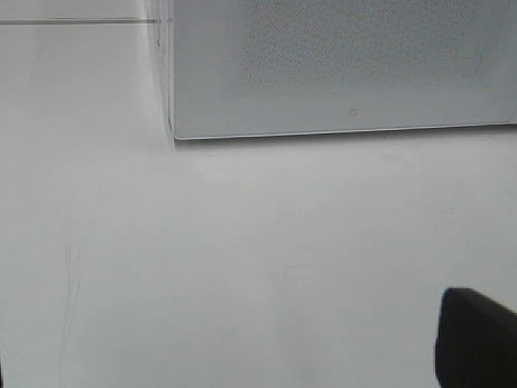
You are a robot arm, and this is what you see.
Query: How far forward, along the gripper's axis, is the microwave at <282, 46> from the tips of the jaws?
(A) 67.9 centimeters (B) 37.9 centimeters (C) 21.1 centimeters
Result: (B) 37.9 centimeters
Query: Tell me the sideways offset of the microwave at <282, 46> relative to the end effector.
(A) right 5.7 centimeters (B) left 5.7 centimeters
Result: (A) right 5.7 centimeters
